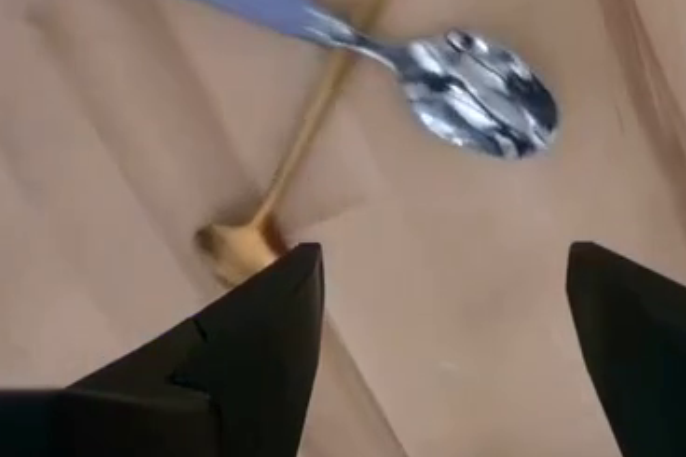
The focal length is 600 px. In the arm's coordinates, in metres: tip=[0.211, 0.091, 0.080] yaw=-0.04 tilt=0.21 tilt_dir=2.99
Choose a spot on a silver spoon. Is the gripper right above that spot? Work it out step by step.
Silver spoon: at (478, 92)
Where the gripper would land: (487, 125)
Gap right in the picture ≈ -0.003 m
Gap up in the picture ≈ 0.011 m
Picture right, in the arm's axes = (cos(yaw), sin(yaw)) = (cos(-0.04), sin(-0.04)) = (0.999, -0.040)
Picture up, in the arm's axes = (-sin(yaw), cos(yaw)) = (0.040, 0.999)
Move = gap right * picture right + gap up * picture up = -0.003 * (0.999, -0.040) + 0.011 * (0.040, 0.999) = (-0.003, 0.011) m
New position = tip + move = (0.211, 0.091) + (-0.003, 0.011) = (0.208, 0.102) m
Distance to move = sqrt((-0.003)^2 + 0.011^2) = 0.011 m
Lined up (within 0.02 m)? 0.011 < 0.02, so yes
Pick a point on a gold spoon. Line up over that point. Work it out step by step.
Gold spoon: at (332, 84)
Where the gripper would land: (487, 125)
Gap right in the picture ≈ -0.051 m
Gap up in the picture ≈ 0.011 m
Picture right, in the arm's axes = (cos(yaw), sin(yaw)) = (cos(-0.04), sin(-0.04)) = (0.999, -0.040)
Picture up, in the arm's axes = (-sin(yaw), cos(yaw)) = (0.040, 0.999)
Move = gap right * picture right + gap up * picture up = -0.051 * (0.999, -0.040) + 0.011 * (0.040, 0.999) = (-0.051, 0.013) m
New position = tip + move = (0.211, 0.091) + (-0.051, 0.013) = (0.160, 0.104) m
Distance to move = sqrt((-0.051)^2 + 0.013^2) = 0.053 m
Lined up already (within 0.02 m)? 0.053 >= 0.02, so no
